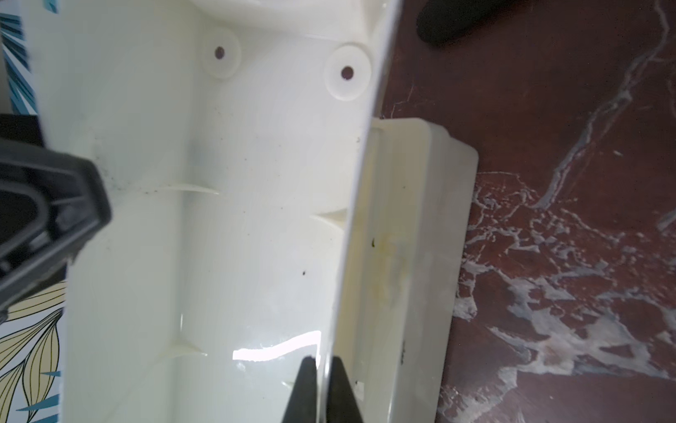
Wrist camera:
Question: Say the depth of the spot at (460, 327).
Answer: 7.2 in.

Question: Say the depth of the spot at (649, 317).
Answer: 5.2 in.

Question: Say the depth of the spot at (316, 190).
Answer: 5.1 in.

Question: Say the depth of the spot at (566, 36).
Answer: 5.7 in.

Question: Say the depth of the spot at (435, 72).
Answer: 7.4 in.

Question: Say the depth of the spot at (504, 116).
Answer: 6.5 in.

